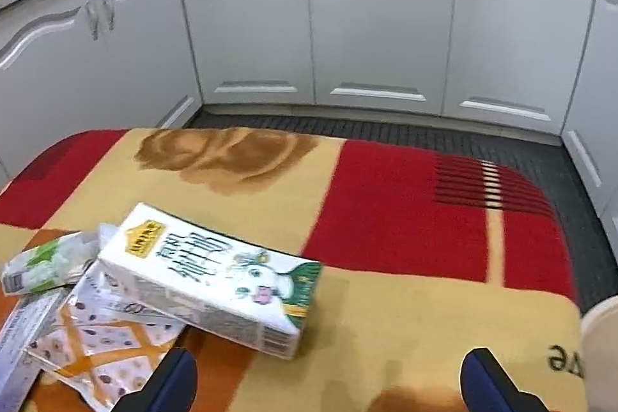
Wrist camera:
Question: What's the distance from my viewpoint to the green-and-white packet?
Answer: 22.3 centimetres

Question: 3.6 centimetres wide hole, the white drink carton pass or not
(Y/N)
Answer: N

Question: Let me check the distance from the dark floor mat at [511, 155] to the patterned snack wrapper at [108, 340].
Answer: 133.7 centimetres

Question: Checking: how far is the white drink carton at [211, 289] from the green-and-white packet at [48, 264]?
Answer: 13.6 centimetres

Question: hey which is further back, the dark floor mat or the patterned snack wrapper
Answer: the dark floor mat

